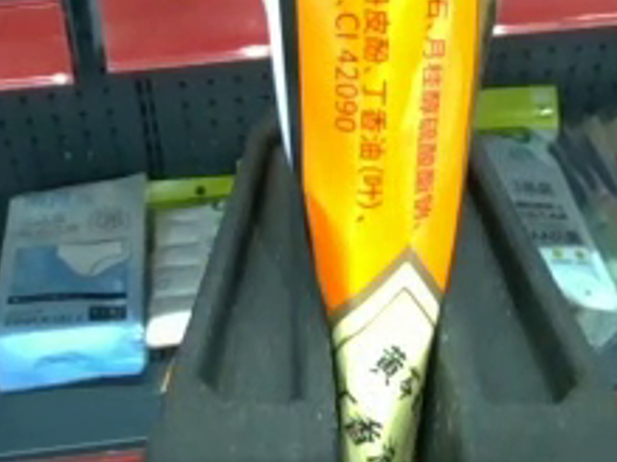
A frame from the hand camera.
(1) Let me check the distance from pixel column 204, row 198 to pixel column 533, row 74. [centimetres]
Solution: 33.3 centimetres
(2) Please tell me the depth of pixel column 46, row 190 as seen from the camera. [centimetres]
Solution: 89.9 centimetres
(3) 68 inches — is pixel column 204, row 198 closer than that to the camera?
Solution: Yep
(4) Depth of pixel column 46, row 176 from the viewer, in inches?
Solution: 35.2 inches
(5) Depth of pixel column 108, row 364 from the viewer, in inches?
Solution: 29.2 inches
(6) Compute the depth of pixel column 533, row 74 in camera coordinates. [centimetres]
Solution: 88.4 centimetres
